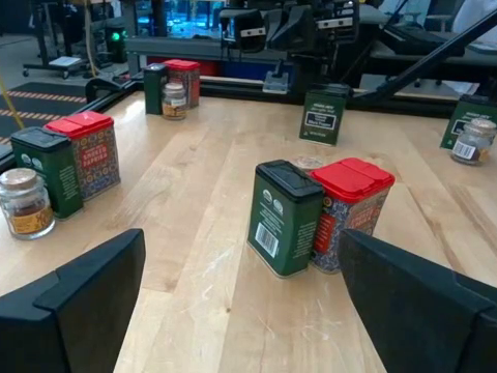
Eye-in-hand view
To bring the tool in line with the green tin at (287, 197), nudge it right.
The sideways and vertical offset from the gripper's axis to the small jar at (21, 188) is 6.9 inches to the left and 1.7 inches down.
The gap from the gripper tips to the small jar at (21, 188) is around 10.1 inches.
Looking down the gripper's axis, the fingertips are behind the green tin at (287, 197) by 5.4 inches.
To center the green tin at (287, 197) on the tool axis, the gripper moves 1.9 inches to the right and 1.4 inches down.
